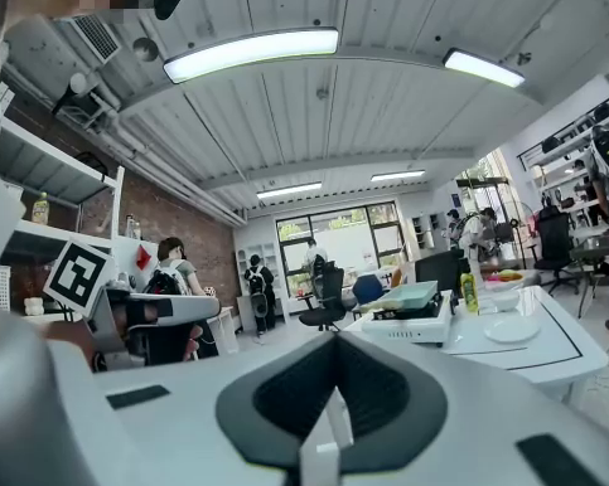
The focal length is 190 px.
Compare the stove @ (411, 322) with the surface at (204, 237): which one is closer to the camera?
stove @ (411, 322)
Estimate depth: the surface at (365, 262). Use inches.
169.0
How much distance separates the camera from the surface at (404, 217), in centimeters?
424.1
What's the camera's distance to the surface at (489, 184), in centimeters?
409.3
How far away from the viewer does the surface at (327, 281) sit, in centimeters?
252.3
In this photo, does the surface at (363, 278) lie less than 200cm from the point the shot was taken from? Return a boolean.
False
